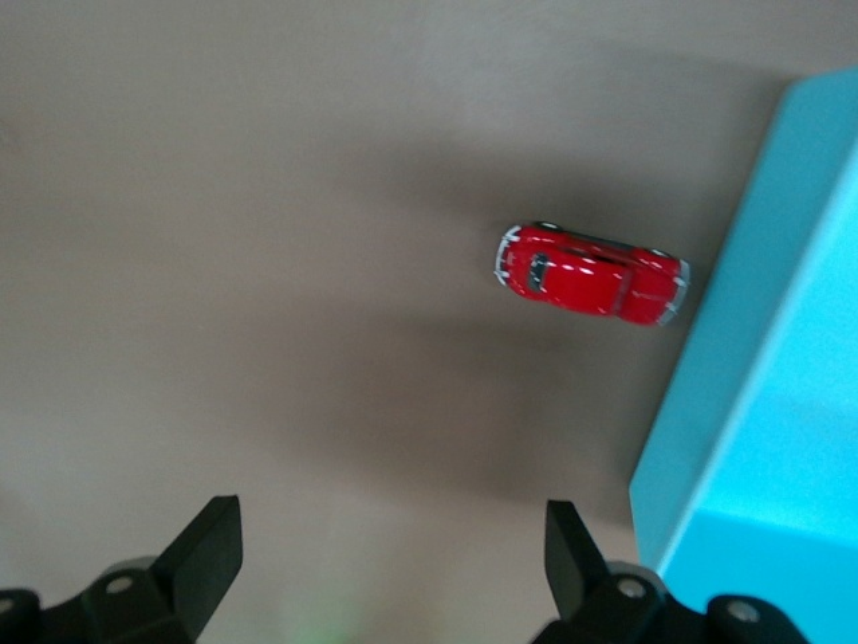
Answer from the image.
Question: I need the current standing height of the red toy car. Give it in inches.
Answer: As it sits, the red toy car is 1.6 inches tall.

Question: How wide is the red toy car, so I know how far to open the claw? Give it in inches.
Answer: Edge to edge, the red toy car spans 1.8 inches.

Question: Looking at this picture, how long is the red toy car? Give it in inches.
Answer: The real-world length of the red toy car comes to approximately 4.5 inches.

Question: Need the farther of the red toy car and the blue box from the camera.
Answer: Comparing the blue box and the red toy car, the more distant object is the blue box.

